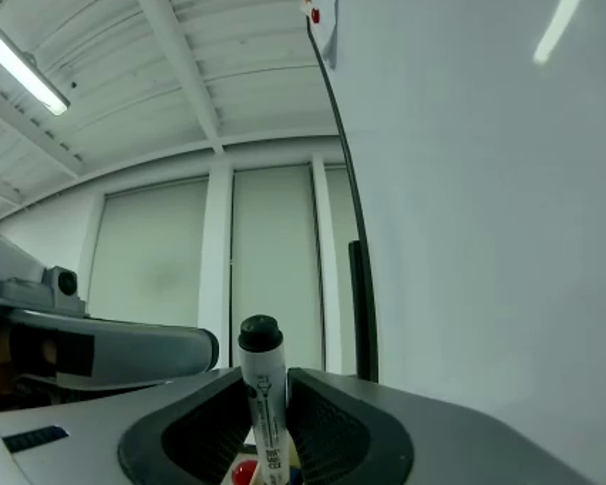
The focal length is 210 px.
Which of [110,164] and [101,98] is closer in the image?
[101,98]

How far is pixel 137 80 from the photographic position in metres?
1.219

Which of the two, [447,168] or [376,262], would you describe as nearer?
[447,168]

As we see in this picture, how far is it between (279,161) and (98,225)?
223.8cm

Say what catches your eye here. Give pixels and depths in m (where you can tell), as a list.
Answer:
- red cap (243, 477)
- black-capped marker (261, 337): 0.079 m

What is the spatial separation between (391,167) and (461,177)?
0.079 meters

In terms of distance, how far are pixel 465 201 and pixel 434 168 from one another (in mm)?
31

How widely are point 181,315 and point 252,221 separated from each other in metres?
1.066

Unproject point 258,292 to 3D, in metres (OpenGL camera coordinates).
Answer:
(-0.371, -0.418, -1.738)

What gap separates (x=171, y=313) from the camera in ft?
5.338

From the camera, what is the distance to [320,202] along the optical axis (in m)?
1.861

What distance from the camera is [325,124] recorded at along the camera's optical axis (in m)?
1.818

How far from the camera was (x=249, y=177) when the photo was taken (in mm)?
2032

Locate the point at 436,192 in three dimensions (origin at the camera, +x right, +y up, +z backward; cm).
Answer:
(7.6, 2.9, -11.5)

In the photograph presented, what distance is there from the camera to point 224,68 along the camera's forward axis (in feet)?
4.429

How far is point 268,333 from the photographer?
8.0cm

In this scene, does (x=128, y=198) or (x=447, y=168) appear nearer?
(x=447, y=168)

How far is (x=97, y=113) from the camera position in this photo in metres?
1.330
